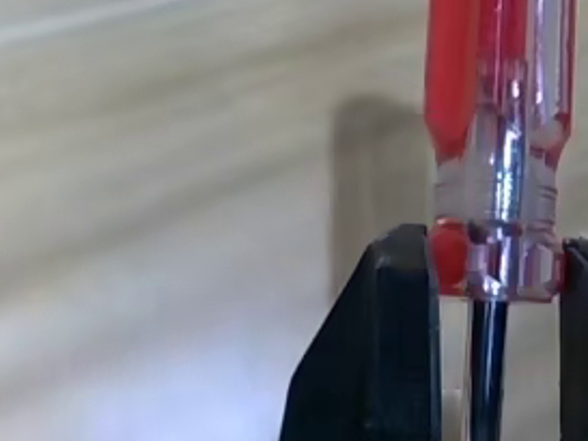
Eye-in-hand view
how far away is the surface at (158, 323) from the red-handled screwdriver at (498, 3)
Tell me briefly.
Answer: The distance from the red-handled screwdriver at (498, 3) to the surface at (158, 323) is 97 mm.
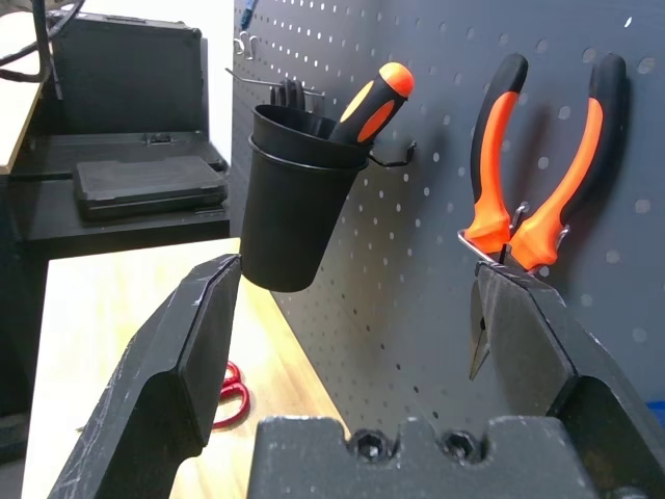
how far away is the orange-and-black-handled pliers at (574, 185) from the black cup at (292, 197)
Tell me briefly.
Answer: The distance from the black cup at (292, 197) to the orange-and-black-handled pliers at (574, 185) is 155 mm.
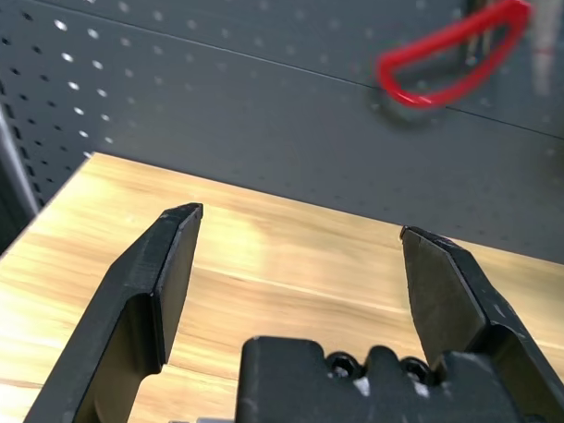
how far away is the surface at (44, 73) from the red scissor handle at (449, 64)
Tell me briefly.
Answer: The distance from the red scissor handle at (449, 64) to the surface at (44, 73) is 308 mm.
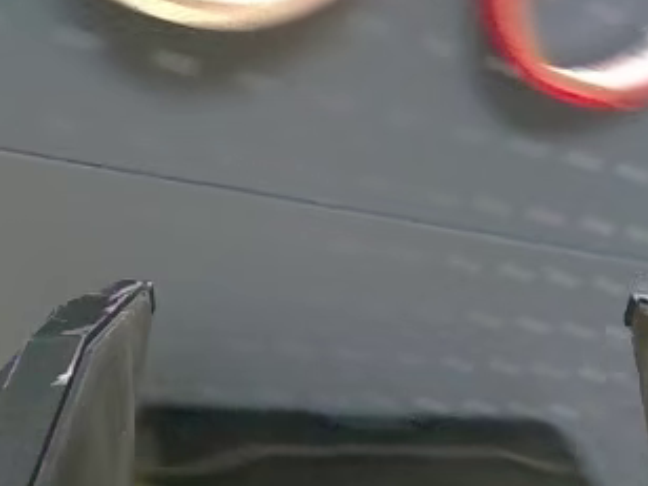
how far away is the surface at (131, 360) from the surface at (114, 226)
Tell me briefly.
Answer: The distance from the surface at (114, 226) to the surface at (131, 360) is 144 mm.
